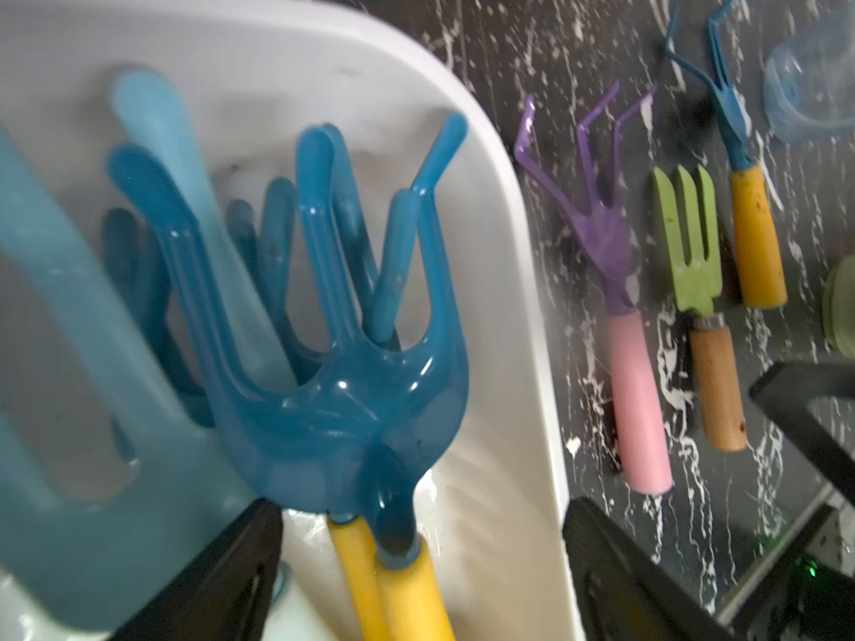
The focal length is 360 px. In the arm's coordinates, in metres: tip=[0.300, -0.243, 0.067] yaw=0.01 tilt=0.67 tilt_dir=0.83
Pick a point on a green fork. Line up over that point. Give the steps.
Green fork: pixel (698, 271)
Where the gripper would land: (416, 507)
Error right in the picture: about 0.234 m
Error up in the picture: about 0.077 m
Picture right, in the arm's axes = (cos(yaw), sin(yaw)) = (cos(0.01), sin(0.01)) = (1.000, 0.010)
Picture up, in the arm's axes = (-sin(yaw), cos(yaw)) = (-0.010, 1.000)
Move = error right * picture right + error up * picture up = 0.234 * (1.000, 0.010) + 0.077 * (-0.010, 1.000) = (0.233, 0.079) m
Goal = tip + move = (0.300, -0.243) + (0.233, 0.079) = (0.533, -0.164) m
Length of the move = sqrt(0.233^2 + 0.079^2) = 0.246 m
Lined up before moving (within 0.02 m)? 0.246 >= 0.02, so no
